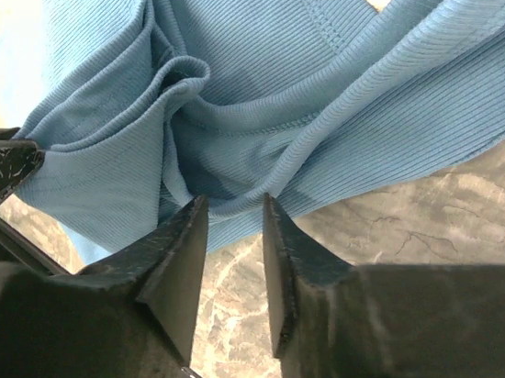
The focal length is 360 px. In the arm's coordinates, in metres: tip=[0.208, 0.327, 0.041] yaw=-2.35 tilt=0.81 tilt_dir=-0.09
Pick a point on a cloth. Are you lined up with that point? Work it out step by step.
Cloth: pixel (232, 72)
Where the gripper would land, going straight down: (248, 197)
Gap right in the image ≈ -0.017 m
Gap up in the image ≈ 0.052 m
Image right, in the arm's axes = (cos(yaw), sin(yaw)) = (cos(-2.35), sin(-2.35)) = (-0.703, -0.711)
Image up, in the arm's axes = (-sin(yaw), cos(yaw)) = (0.711, -0.703)
Move = gap right × image right + gap up × image up = -0.017 × (-0.703, -0.711) + 0.052 × (0.711, -0.703) = (0.049, -0.024) m
Goal = tip + move = (0.208, 0.327) + (0.049, -0.024) = (0.257, 0.303) m
Distance to move = √(0.049² + (-0.024)²) = 0.055 m
Lined up (within 0.02 m)? 0.055 ≥ 0.02, so no
